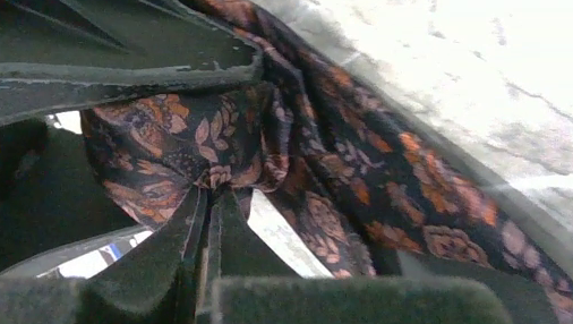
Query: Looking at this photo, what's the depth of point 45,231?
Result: 17.4 centimeters
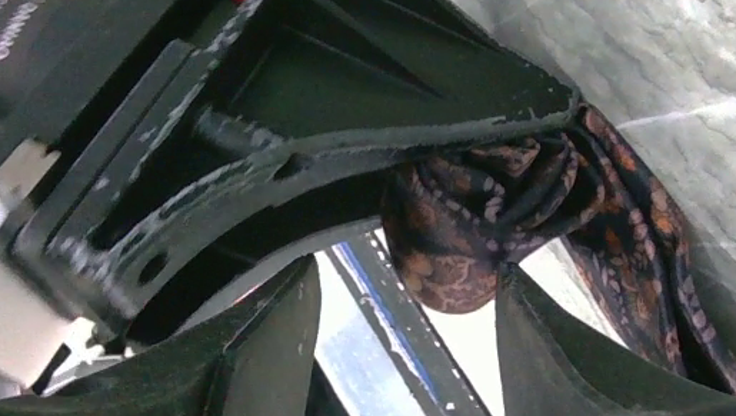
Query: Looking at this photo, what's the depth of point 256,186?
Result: 12.5 centimeters
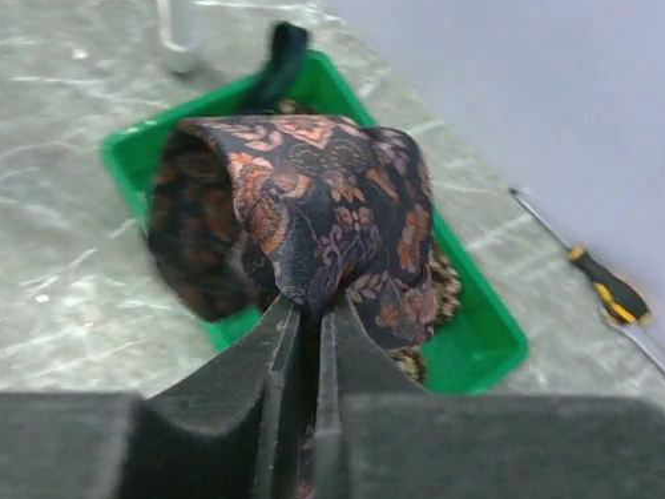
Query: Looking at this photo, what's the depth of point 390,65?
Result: 68.0 centimeters
